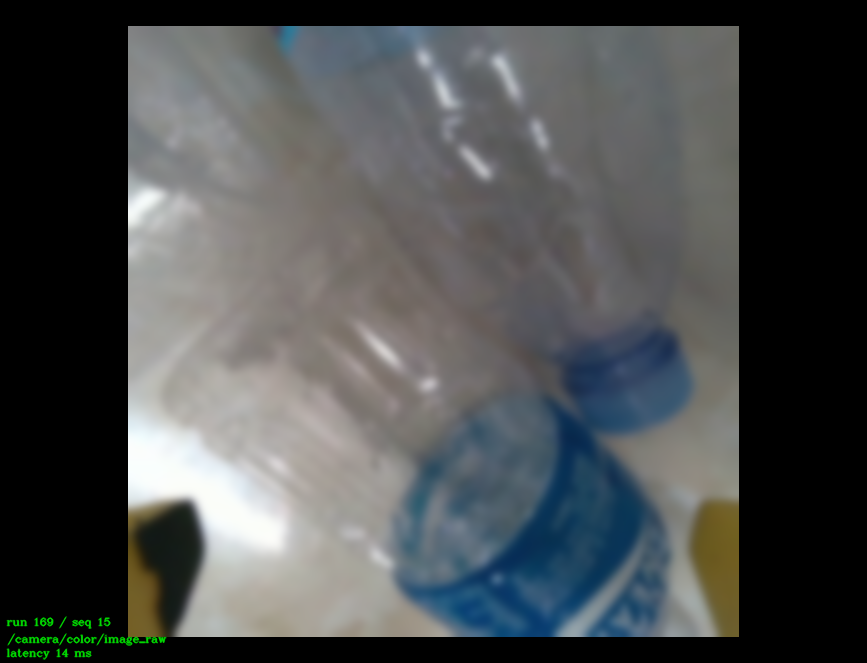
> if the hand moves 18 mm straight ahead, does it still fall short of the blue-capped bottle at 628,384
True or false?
True.
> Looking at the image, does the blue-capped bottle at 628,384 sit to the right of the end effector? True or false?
True.
